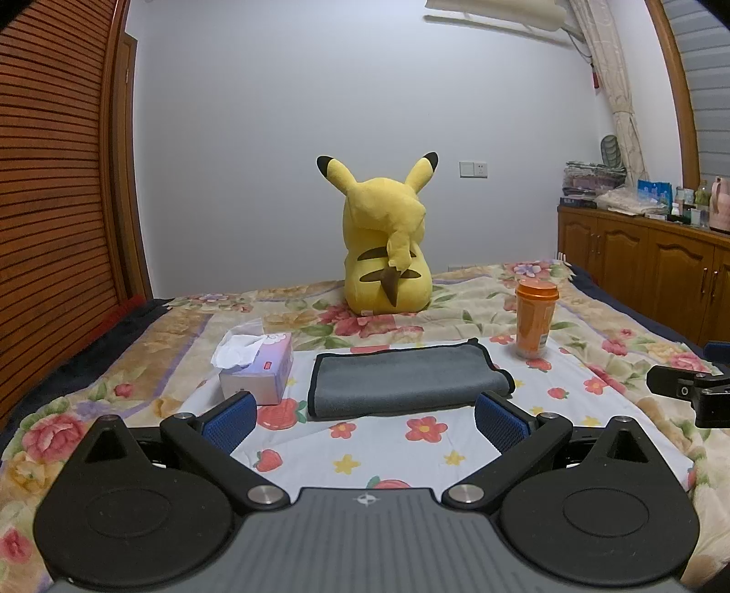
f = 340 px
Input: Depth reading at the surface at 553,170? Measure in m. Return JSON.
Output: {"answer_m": 1.741}
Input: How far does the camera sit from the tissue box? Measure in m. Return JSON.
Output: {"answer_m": 0.474}
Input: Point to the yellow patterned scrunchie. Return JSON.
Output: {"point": null}
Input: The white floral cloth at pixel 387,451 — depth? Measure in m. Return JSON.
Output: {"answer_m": 0.384}
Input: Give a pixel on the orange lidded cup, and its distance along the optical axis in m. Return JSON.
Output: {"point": [535, 319], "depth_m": 0.543}
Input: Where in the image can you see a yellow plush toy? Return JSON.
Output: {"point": [387, 255]}
